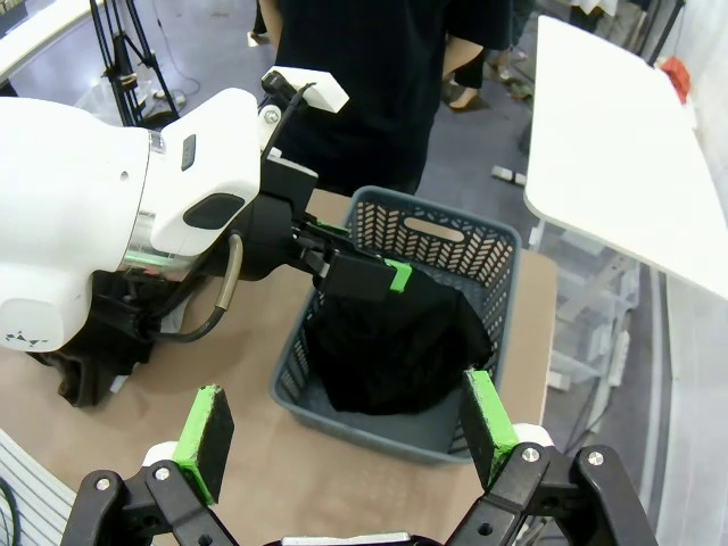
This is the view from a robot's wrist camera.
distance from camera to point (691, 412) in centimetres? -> 120.0 cm.
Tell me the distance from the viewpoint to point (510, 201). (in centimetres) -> 192.0 cm.
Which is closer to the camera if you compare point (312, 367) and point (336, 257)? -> Point (336, 257).
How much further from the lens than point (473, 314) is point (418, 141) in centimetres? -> 34.8 cm.
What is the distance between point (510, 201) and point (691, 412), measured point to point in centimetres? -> 129.0 cm.
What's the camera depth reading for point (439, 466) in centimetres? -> 47.4 cm.
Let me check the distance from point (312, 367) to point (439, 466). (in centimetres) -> 20.4 cm.
